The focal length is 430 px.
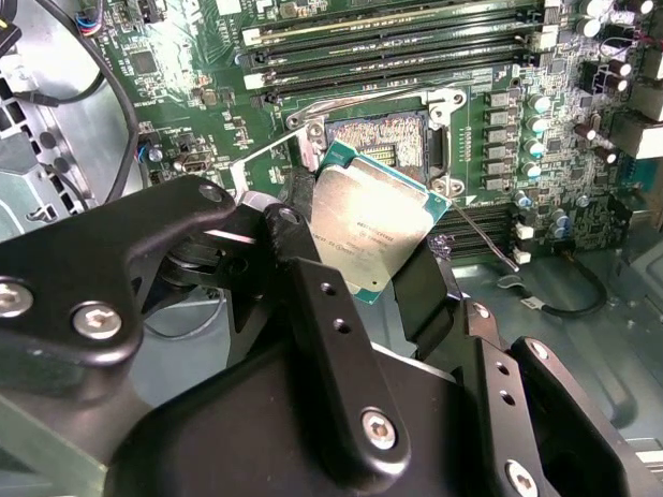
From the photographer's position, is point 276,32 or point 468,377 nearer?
point 468,377

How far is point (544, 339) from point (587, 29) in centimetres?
16.7

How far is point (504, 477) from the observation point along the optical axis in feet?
0.216

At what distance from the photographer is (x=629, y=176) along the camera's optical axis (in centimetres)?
26.0

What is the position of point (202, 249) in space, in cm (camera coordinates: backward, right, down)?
(-10.7, -3.3, 0.0)

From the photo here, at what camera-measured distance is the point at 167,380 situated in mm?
255

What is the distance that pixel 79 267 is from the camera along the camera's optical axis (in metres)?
0.071

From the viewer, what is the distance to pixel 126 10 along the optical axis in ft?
0.706

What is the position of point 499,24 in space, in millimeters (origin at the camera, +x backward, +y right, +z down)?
(-214, 86, -115)

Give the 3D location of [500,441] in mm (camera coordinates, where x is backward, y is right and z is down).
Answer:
(-72, 29, 33)

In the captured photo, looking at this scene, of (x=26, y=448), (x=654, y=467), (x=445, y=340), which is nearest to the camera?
(x=26, y=448)

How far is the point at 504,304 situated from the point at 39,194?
0.863 ft

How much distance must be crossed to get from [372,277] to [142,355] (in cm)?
19.5

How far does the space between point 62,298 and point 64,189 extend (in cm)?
25.4

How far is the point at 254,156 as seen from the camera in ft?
0.849

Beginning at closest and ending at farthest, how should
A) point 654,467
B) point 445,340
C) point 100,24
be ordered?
point 445,340 → point 654,467 → point 100,24

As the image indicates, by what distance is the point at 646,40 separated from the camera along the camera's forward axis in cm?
21.3

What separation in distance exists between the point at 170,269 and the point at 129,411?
47 mm

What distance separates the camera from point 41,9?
22.6 cm

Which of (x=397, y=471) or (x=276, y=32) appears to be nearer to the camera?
(x=397, y=471)

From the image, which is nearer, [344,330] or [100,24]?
[344,330]

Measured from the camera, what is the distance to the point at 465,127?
247mm

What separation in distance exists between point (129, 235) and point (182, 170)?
194 millimetres
